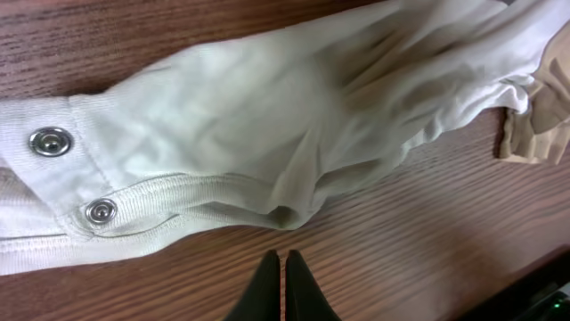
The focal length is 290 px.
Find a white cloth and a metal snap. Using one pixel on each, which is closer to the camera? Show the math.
White cloth: at (265, 121), depth: about 13.8 cm
Metal snap: at (50, 138), depth: about 10.3 cm
Compare the depths: 10.3 < 13.8
Closer: metal snap
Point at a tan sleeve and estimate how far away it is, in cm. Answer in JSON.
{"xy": [537, 129], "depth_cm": 22.1}
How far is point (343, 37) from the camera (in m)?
0.135
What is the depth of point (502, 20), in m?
0.169
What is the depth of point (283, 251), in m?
0.177
